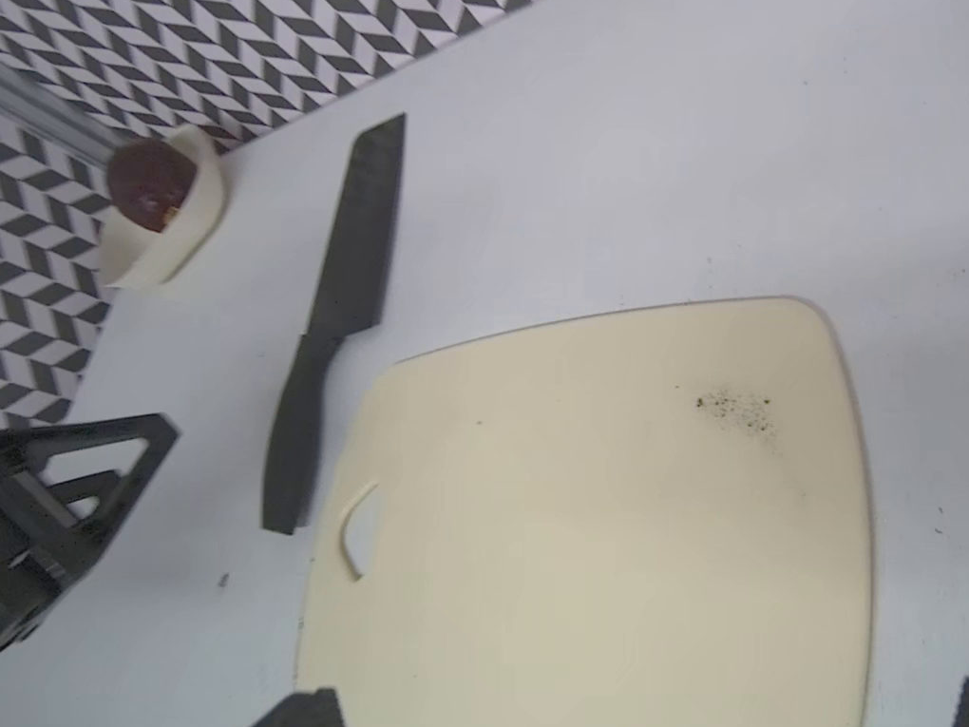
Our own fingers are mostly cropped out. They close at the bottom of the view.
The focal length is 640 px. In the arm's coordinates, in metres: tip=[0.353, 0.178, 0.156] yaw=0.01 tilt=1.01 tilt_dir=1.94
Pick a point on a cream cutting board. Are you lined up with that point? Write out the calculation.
Cream cutting board: pixel (611, 561)
Spot straight below the gripper: (802, 685)
Gap right in the image: about -0.070 m
Gap up in the image: about 0.041 m
Image right, in the arm's axes = (cos(yaw), sin(yaw)) = (cos(0.01), sin(0.01)) = (1.000, 0.010)
Image up, in the arm's axes = (-sin(yaw), cos(yaw)) = (-0.010, 1.000)
Move = gap right * image right + gap up * image up = -0.070 * (1.000, 0.010) + 0.041 * (-0.010, 1.000) = (-0.070, 0.040) m
New position = tip + move = (0.353, 0.178) + (-0.070, 0.040) = (0.283, 0.218) m
Distance to move = sqrt((-0.070)^2 + 0.040^2) = 0.081 m
Lined up (within 0.02 m)? 0.081 >= 0.02, so no
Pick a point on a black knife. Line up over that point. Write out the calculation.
Black knife: pixel (349, 276)
Spot straight below the gripper: (802, 685)
Gap right in the image: about -0.255 m
Gap up in the image: about 0.217 m
Image right, in the arm's axes = (cos(yaw), sin(yaw)) = (cos(0.01), sin(0.01)) = (1.000, 0.010)
Image up, in the arm's axes = (-sin(yaw), cos(yaw)) = (-0.010, 1.000)
Move = gap right * image right + gap up * image up = -0.255 * (1.000, 0.010) + 0.217 * (-0.010, 1.000) = (-0.257, 0.214) m
New position = tip + move = (0.353, 0.178) + (-0.257, 0.214) = (0.096, 0.392) m
Distance to move = sqrt((-0.257)^2 + 0.214^2) = 0.334 m
Lined up already (within 0.02 m)? 0.334 >= 0.02, so no
